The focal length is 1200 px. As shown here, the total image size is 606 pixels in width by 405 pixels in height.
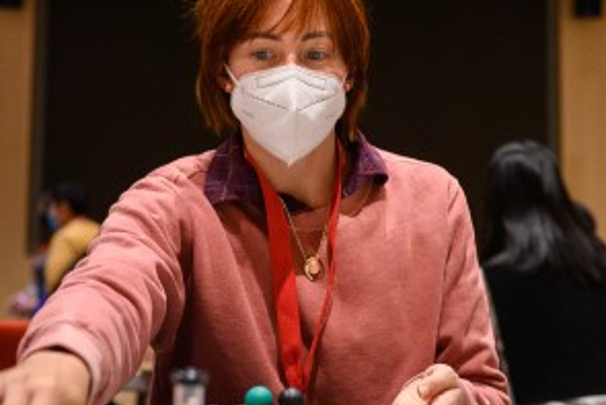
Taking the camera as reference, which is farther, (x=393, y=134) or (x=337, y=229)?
(x=393, y=134)

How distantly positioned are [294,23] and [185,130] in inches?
294

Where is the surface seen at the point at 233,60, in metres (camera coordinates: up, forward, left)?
(0.24, 2.02, 0.12)

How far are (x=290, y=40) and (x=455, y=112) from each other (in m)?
7.54

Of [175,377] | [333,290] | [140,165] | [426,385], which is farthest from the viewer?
[140,165]

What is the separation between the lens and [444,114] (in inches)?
371

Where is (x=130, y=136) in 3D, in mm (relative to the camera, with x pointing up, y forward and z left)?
(509, 9321, 1330)

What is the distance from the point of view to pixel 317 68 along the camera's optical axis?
6.55ft

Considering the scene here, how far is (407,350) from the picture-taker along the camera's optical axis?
6.46 ft

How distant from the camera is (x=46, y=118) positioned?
371 inches

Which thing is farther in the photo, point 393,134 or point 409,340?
point 393,134

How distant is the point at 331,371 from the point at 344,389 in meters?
0.04

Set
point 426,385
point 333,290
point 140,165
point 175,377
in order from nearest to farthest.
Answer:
point 175,377 < point 426,385 < point 333,290 < point 140,165

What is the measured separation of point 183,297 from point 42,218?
7463 mm

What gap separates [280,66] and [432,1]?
777cm

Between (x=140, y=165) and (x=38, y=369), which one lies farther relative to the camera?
(x=140, y=165)

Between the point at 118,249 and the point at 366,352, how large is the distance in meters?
0.46

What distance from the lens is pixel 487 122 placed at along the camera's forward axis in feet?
30.8

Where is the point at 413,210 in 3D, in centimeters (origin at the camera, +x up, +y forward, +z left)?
(-1, 209, -19)

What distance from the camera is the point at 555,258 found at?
387 centimetres

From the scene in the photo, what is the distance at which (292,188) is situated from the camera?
2.08 m

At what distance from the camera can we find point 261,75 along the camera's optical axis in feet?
6.44

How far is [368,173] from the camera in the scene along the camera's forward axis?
6.87ft
